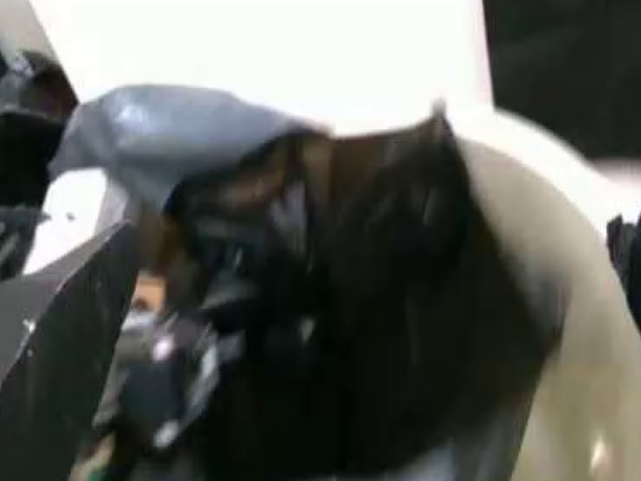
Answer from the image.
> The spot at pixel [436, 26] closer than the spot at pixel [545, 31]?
No.
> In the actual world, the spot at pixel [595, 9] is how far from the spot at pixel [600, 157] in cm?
10.6 centimetres.
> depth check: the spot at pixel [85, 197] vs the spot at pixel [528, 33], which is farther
The spot at pixel [528, 33].
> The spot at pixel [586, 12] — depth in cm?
42.6 centimetres.
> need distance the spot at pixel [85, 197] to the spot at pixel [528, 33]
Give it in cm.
36.1 centimetres.
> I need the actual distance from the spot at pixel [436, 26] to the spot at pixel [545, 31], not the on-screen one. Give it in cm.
10.7 centimetres.
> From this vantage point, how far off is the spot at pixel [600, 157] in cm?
48.4 centimetres.
